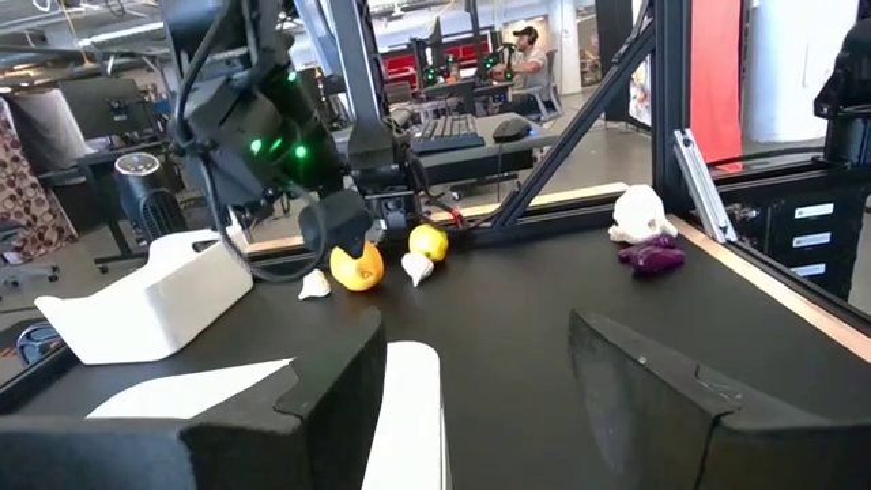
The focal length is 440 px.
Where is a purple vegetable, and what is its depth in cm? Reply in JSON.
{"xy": [658, 259], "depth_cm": 43.2}
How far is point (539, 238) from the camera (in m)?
0.569
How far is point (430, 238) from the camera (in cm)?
54.4
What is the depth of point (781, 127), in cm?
298.1
